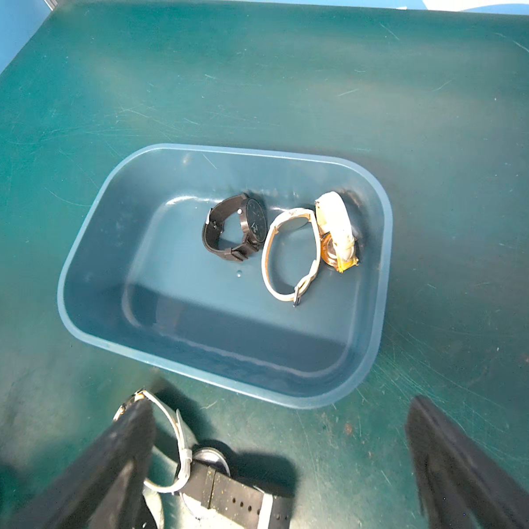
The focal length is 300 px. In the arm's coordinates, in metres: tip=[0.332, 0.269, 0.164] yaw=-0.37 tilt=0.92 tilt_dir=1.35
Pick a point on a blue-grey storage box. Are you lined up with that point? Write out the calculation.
Blue-grey storage box: at (154, 300)
Spot straight below the gripper: (308, 415)
Offset right in the image ≈ -0.142 m
Offset up in the image ≈ 0.089 m
Image right, in the arm's axes = (cos(yaw), sin(yaw)) = (cos(-0.37), sin(-0.37)) = (0.932, -0.362)
Image up, in the arm's axes = (-sin(yaw), cos(yaw)) = (0.362, 0.932)
Move = offset right × image right + offset up × image up = -0.142 × (0.932, -0.362) + 0.089 × (0.362, 0.932) = (-0.100, 0.134) m
New position = tip + move = (0.332, 0.269) + (-0.100, 0.134) = (0.232, 0.403) m
Distance to move = √((-0.100)² + 0.134²) = 0.167 m
Lined up (within 0.02 m)? 0.167 ≥ 0.02, so no
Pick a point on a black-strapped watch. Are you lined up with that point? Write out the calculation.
Black-strapped watch: at (247, 217)
Spot straight below the gripper: (308, 415)
Offset right in the image ≈ -0.042 m
Offset up in the image ≈ 0.140 m
Image right, in the arm's axes = (cos(yaw), sin(yaw)) = (cos(-0.37), sin(-0.37)) = (0.932, -0.362)
Image up, in the arm's axes = (-sin(yaw), cos(yaw)) = (0.362, 0.932)
Move = offset right × image right + offset up × image up = -0.042 × (0.932, -0.362) + 0.140 × (0.362, 0.932) = (0.012, 0.146) m
New position = tip + move = (0.332, 0.269) + (0.012, 0.146) = (0.344, 0.415) m
Distance to move = √(0.012² + 0.146²) = 0.146 m
Lined up (within 0.02 m)? 0.146 ≥ 0.02, so no
